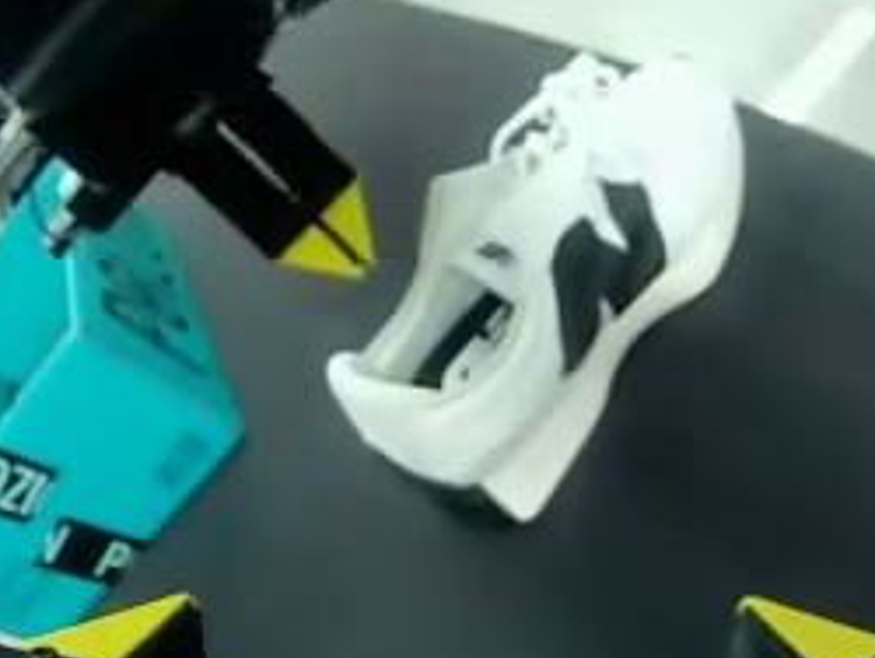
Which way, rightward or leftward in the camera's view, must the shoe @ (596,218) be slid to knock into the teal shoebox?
leftward
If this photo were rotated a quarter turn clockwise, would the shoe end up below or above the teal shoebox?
below
